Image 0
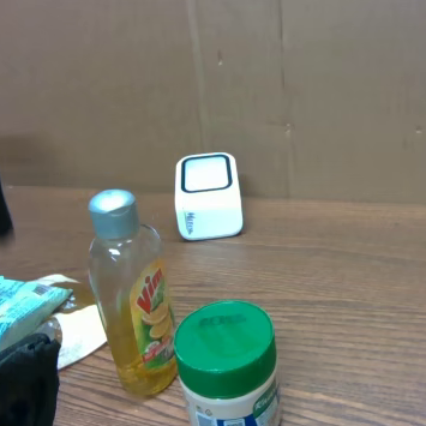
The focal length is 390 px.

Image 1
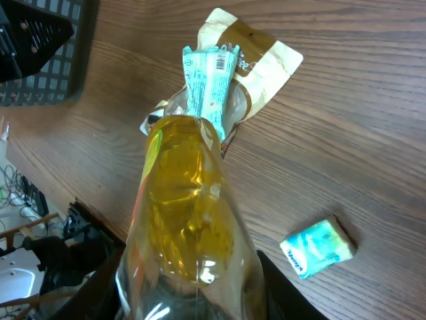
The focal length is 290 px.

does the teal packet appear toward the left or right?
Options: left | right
right
